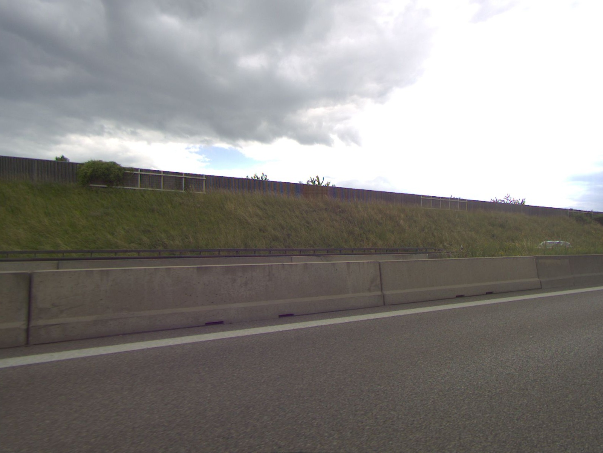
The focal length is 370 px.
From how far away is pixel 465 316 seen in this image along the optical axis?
6.64 meters

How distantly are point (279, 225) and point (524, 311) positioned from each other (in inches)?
1163

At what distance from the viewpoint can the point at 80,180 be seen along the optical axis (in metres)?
32.0

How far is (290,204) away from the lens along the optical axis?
40618 mm

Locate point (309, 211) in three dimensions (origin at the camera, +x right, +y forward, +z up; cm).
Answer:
(89, 4059, 152)

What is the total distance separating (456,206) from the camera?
58420 mm

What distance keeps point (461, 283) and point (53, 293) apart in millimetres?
8307

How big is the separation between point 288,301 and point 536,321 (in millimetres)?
4239

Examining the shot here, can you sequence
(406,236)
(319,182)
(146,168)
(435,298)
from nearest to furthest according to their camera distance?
(435,298) → (146,168) → (406,236) → (319,182)

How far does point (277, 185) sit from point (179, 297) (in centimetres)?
3731

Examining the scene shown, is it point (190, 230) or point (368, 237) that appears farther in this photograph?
point (368, 237)

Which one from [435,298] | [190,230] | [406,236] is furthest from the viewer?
[406,236]

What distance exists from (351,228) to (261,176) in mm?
16118

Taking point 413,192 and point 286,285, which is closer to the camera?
point 286,285

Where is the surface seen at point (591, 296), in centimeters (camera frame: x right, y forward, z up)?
(693, 890, -161)

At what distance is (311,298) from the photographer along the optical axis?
22.4 ft

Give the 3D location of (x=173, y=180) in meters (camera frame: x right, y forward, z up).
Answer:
(-12.67, 36.57, 4.33)

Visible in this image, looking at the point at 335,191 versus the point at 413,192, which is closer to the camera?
the point at 335,191

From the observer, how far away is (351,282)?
743cm

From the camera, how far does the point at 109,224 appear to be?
2878 cm

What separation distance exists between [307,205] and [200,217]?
41.7 feet

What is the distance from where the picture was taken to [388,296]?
782 cm

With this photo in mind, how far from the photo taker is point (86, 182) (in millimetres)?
32480
